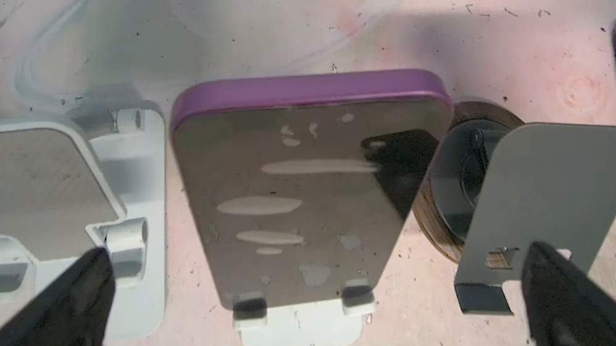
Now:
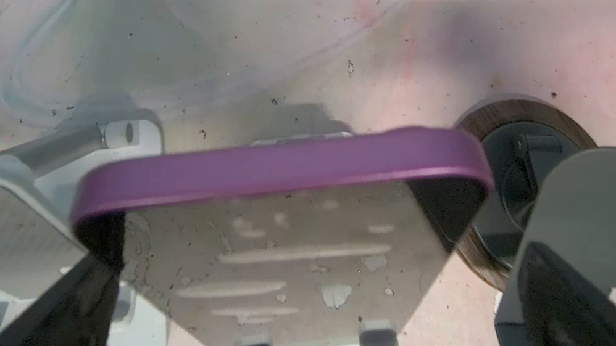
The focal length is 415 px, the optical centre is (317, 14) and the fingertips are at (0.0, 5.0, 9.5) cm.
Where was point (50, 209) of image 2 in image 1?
[97, 162]
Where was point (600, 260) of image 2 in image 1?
[537, 221]
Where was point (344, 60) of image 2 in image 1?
[329, 63]
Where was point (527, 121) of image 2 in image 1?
[483, 119]
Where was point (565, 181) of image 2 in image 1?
[507, 152]
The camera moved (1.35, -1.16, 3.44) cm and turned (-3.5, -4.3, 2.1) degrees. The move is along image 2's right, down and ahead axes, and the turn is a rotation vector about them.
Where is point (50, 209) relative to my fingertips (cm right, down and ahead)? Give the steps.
Match in image 1: (97, 162)
Lens distortion: small
Without the rotation = (97, 162) rotated by (3.5, 4.3, -2.1) degrees = (144, 136)
Disparity in x = 144 - 50 = 94 px
Pixels from centre = 144 - 317 = -173 px
Depth = (focal length * move right - pixels from centre * move ahead) / disparity = (415 * 1.35 - (-173) * 3.44) / 94 = (560.25 - (-595.12)) / 94 = 1155.37 / 94 = 12.3 cm
Right of the camera ≈ -7.9 cm
Down from the camera ≈ 5.4 cm
Offset = (right, down, depth) - fingertips = (-7.9, 5.4, 12.3) - (0.0, 5.0, 9.5) = (-7.9, 0.4, 2.8) cm
Between the fingers? no
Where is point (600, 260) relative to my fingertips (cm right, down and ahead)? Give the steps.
Match in image 1: (537, 221)
Lens distortion: small
Without the rotation = (537, 221) rotated by (3.5, 4.3, -2.1) degrees = (579, 190)
Disparity in y = 190 - 260 = -70 px
Pixels from centre = 190 - 14 = 176 px
Depth = (focal length * move down - pixels from centre * move ahead) / disparity = (415 * (-1.16) - 176 * 3.44) / (-70) = (-481.4 - 605.44) / (-70) = -1086.84 / (-70) = 15.5 cm
Right of the camera ≈ 10.6 cm
Down from the camera ≈ 8.5 cm
Offset = (right, down, depth) - fingertips = (10.6, 8.5, 15.5) - (0.0, 5.0, 9.5) = (10.6, 3.5, 6.0) cm
Between the fingers? no
